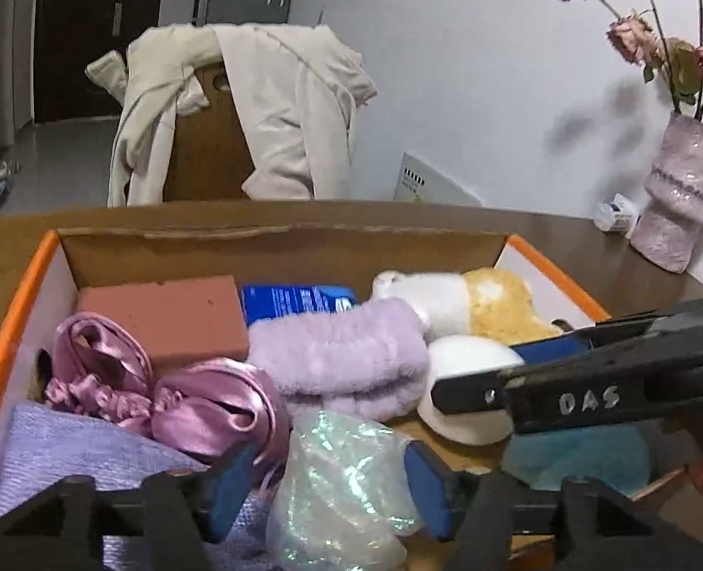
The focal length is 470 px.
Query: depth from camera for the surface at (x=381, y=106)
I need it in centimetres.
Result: The surface at (x=381, y=106) appears at a camera distance of 161.7 centimetres.
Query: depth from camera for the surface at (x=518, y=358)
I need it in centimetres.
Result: The surface at (x=518, y=358) appears at a camera distance of 23.1 centimetres.
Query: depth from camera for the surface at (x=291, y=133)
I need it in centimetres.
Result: The surface at (x=291, y=133) appears at a camera distance of 93.4 centimetres.
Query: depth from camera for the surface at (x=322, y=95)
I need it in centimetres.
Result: The surface at (x=322, y=95) appears at a camera distance of 92.5 centimetres.
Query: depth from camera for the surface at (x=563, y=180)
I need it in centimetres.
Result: The surface at (x=563, y=180) appears at a camera distance of 92.1 centimetres.
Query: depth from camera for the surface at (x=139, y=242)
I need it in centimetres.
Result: The surface at (x=139, y=242) appears at a camera distance of 26.0 centimetres.
